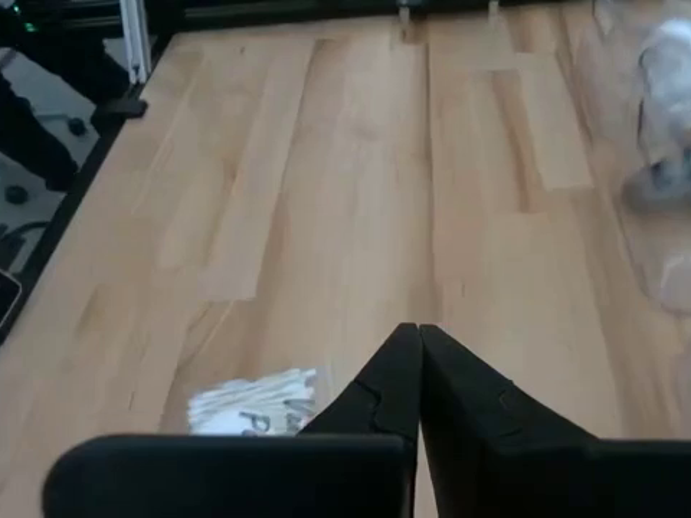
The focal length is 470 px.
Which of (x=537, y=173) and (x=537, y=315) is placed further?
(x=537, y=173)

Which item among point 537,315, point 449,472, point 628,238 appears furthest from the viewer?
point 628,238

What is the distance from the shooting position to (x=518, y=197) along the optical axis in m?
0.379

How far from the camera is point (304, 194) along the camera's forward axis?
419 millimetres

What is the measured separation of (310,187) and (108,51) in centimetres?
42.2

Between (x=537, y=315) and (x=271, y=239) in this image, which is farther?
(x=271, y=239)

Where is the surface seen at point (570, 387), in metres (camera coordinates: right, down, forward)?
(0.143, 0.082, 0.283)

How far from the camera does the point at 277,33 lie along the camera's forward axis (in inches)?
23.43

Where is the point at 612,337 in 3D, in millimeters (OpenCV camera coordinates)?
(179, 53, 297)

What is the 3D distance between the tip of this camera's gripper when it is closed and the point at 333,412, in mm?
48

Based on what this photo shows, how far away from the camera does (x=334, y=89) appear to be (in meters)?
0.505

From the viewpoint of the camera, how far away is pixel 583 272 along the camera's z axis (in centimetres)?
32.9

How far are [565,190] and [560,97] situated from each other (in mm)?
126

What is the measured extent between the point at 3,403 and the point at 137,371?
0.313ft

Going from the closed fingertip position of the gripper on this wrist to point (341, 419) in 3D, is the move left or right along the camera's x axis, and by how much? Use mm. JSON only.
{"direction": "left", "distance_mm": 19}

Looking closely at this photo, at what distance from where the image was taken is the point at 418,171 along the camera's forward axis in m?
0.414

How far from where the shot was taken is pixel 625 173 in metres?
0.376

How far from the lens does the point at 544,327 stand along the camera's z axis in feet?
1.016

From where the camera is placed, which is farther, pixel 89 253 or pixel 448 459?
pixel 89 253

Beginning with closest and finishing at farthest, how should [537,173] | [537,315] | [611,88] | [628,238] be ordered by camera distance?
[537,315]
[628,238]
[537,173]
[611,88]

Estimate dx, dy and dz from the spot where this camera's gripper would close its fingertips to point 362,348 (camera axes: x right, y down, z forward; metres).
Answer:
(-0.007, 0.043, 0.215)

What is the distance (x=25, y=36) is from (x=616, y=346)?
31.84 inches

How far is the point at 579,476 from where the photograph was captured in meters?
0.035

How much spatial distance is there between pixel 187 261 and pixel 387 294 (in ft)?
0.559

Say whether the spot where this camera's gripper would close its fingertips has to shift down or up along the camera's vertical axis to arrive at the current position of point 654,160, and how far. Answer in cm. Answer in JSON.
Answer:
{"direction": "up", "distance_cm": 8.1}

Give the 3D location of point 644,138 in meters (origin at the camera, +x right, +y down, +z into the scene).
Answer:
(0.198, -0.080, 0.293)

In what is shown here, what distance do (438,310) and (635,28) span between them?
0.249 m
